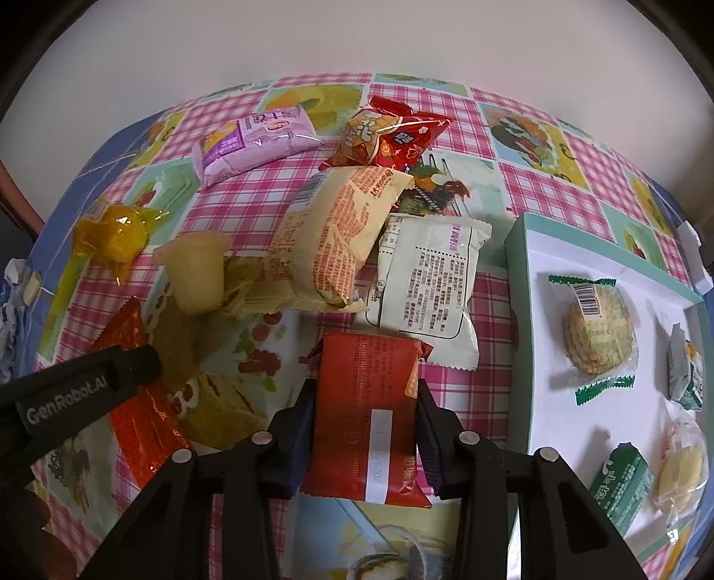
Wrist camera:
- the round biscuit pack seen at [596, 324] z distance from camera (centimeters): 11.2
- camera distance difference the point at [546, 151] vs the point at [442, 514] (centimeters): 10.3
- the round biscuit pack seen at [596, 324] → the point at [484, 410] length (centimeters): 8.2
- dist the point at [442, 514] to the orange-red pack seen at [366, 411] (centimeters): 7.2
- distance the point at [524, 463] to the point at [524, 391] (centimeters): 4.7
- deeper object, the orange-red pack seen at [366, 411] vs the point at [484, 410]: point at [484, 410]
